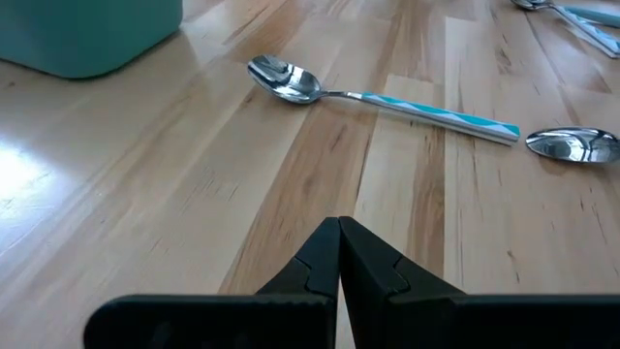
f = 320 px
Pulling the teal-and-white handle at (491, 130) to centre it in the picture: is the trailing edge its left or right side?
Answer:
right
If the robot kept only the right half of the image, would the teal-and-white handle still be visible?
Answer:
yes
